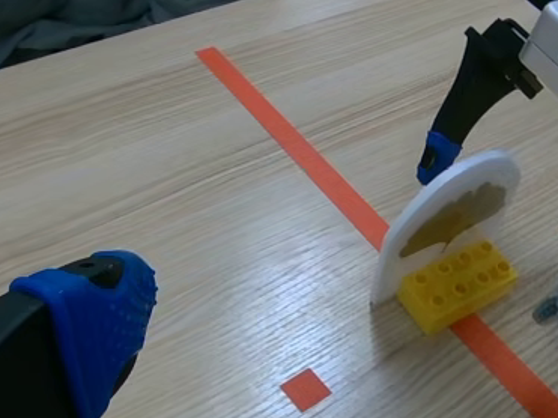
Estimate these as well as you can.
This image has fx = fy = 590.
How far should the jaws open to grab the yellow toy block, in centimeters? Leave out the unit. 3.5
Please tell me how long the yellow toy block is. In centimeters, please. Leave out the unit. 6.5
